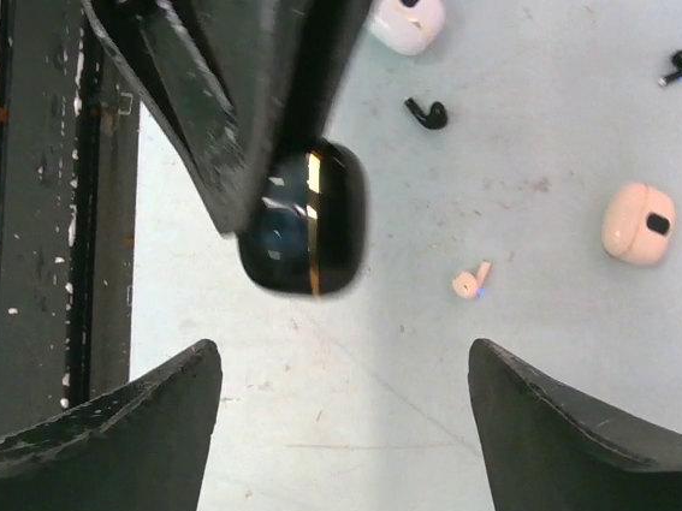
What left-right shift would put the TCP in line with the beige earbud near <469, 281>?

Right: 8.1 centimeters

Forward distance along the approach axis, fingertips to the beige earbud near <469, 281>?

About 13.2 centimeters

